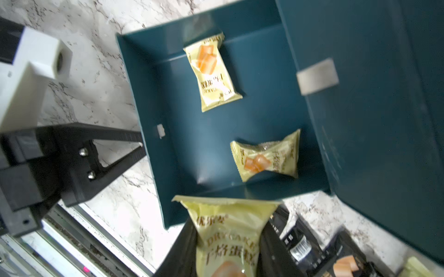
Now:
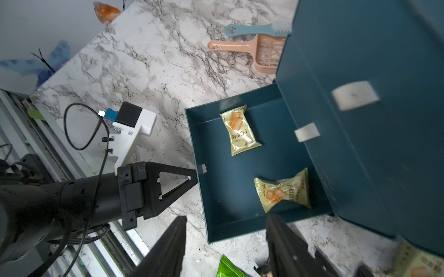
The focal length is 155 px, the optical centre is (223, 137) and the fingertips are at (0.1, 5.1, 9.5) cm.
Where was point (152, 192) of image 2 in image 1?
[72, 171]
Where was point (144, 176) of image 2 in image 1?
[38, 152]
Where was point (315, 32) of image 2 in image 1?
out of view
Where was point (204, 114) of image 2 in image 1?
[160, 49]
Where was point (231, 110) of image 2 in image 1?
[199, 41]
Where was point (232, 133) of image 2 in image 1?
[202, 79]
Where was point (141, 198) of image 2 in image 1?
[38, 187]
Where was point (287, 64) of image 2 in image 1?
out of view
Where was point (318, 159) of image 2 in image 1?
[325, 122]
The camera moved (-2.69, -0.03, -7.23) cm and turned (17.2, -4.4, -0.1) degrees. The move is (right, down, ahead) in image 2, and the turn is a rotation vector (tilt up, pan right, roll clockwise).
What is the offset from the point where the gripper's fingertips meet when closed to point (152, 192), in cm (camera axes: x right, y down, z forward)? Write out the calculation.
Same point in image 1: (72, 171)
Lens distortion: small
With the camera's turn undone = (72, 171) rotated by (-17.2, 4.4, 0.1) degrees = (78, 220)
Parallax in x = 78 - 152 = -74 px
Pixels from centre = 78 - 223 = -145 px
Depth = (focal length · move right - pixels from centre · move ahead) / parallax = (155 · (-2.69) - (-145) · (-7.23)) / (-74) = (-416.95 - 1048.35) / (-74) = -1465.3 / (-74) = 19.8 cm
Right of the camera ≈ -9.1 cm
Down from the camera ≈ 6.6 cm
Offset = (right, down, depth) - fingertips = (-9.1, 6.6, 19.8) - (0.1, 5.1, 9.5) = (-9.2, 1.5, 10.3) cm
Would closing now pinch that exact spot? no
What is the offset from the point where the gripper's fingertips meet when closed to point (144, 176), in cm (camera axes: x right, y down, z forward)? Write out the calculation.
Same point in image 1: (38, 152)
Lens distortion: small
With the camera's turn undone = (38, 152) rotated by (-17.2, 4.4, 0.1) degrees = (52, 198)
Parallax in x = 52 - 144 = -92 px
Pixels from centre = 52 - 223 = -171 px
Depth = (focal length · move right - pixels from centre · move ahead) / parallax = (155 · (-2.69) - (-171) · (-7.23)) / (-92) = (-416.95 - 1236.33) / (-92) = -1653.28 / (-92) = 18.0 cm
Right of the camera ≈ -9.2 cm
Down from the camera ≈ 4.2 cm
Offset = (right, down, depth) - fingertips = (-9.2, 4.2, 18.0) - (0.1, 5.1, 9.5) = (-9.3, -0.9, 8.5) cm
Would closing now pinch that exact spot? no
